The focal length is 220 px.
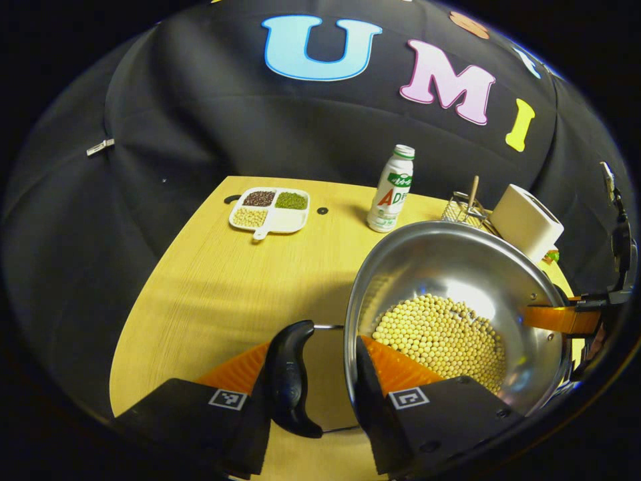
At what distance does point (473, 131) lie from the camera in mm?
510

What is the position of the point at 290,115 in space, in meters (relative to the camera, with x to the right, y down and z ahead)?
(-0.081, -0.398, 0.498)

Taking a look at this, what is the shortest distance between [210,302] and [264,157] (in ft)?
1.59

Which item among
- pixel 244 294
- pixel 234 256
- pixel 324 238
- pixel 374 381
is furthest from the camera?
pixel 324 238

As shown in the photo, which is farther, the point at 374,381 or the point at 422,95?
the point at 422,95

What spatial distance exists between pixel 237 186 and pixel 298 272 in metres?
0.36

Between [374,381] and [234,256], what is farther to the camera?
[234,256]

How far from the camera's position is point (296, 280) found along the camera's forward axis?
32.4cm

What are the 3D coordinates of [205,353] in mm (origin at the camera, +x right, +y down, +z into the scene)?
(-146, 161, 207)

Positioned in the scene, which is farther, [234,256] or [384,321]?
[234,256]

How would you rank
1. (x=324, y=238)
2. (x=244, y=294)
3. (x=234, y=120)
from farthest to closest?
1. (x=234, y=120)
2. (x=324, y=238)
3. (x=244, y=294)

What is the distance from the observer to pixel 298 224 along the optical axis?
411mm

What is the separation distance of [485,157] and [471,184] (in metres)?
0.14

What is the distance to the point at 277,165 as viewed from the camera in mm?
595

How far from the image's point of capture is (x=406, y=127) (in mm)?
545

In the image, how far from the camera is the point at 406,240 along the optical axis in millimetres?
184

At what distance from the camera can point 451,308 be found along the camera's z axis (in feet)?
0.67

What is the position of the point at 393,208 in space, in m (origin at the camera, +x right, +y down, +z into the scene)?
(0.144, -0.071, 0.399)

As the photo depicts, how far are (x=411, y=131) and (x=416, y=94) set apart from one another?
14.8cm

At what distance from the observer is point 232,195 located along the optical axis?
0.49m

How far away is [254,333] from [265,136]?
0.56 meters

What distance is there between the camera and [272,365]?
89mm

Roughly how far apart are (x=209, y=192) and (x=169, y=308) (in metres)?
0.49
